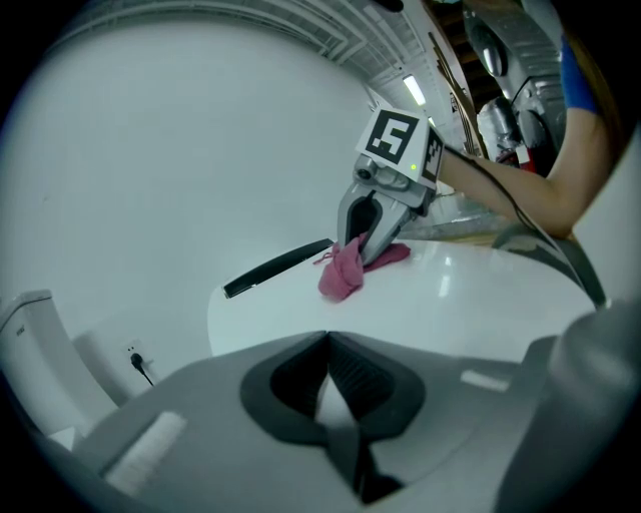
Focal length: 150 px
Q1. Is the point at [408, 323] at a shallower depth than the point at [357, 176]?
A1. yes

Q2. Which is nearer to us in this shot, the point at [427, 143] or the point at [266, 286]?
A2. Pretty sure it's the point at [427, 143].

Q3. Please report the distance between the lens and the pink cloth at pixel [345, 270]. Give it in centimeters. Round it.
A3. Somewhere near 17 cm.

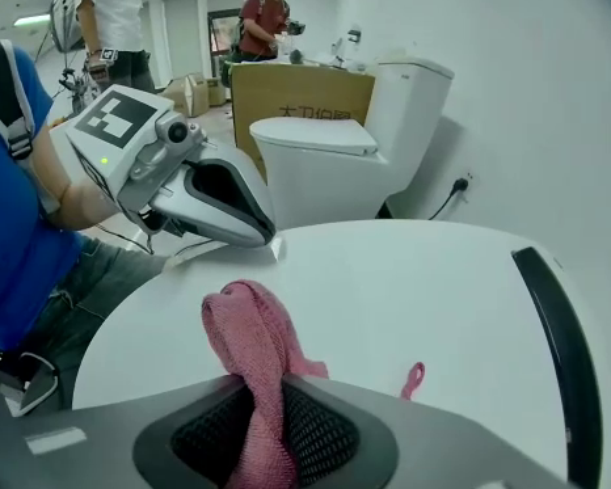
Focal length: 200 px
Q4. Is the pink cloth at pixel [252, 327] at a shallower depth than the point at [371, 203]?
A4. yes

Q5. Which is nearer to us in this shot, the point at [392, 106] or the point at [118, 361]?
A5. Pretty sure it's the point at [118, 361].

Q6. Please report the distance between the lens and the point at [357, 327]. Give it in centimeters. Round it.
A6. Somewhere near 14 cm.

